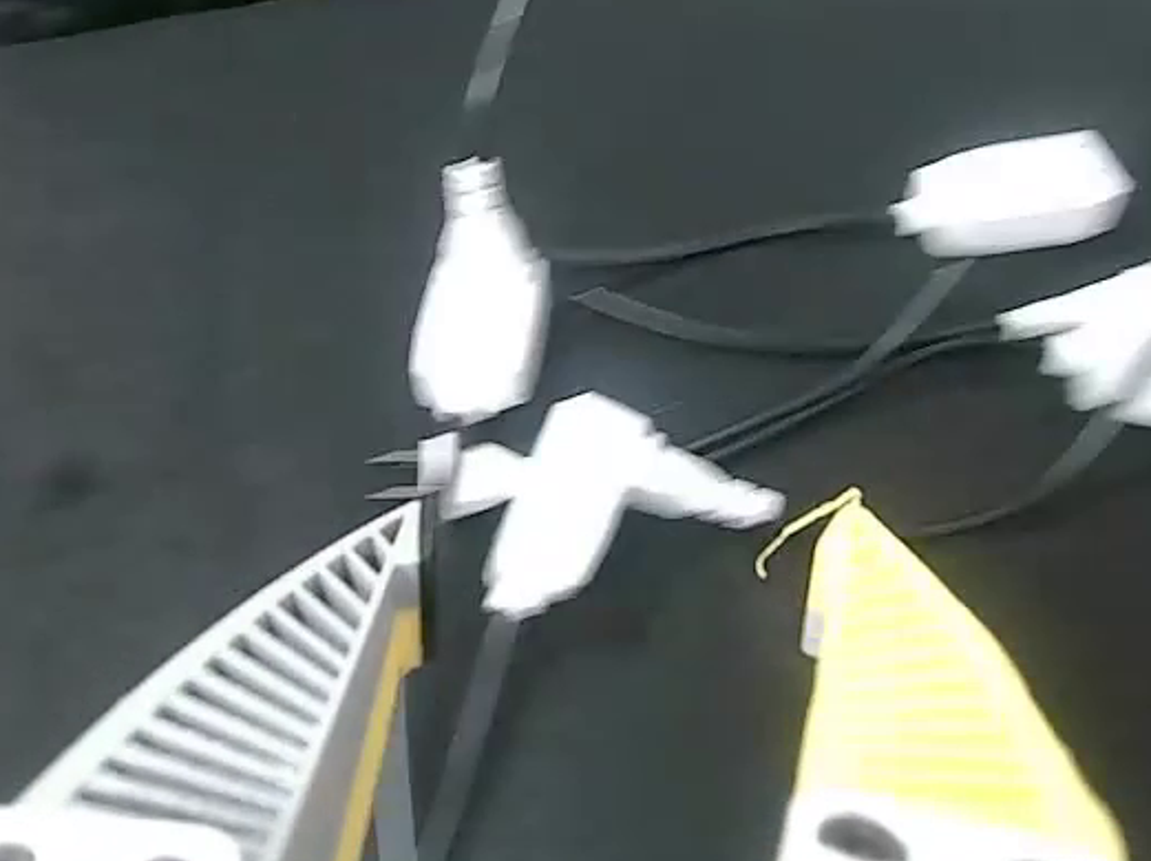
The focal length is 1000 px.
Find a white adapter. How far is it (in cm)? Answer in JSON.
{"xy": [1052, 188], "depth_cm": 31.7}
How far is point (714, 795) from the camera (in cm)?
23.3
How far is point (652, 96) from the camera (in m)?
0.40
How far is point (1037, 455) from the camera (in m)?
0.28
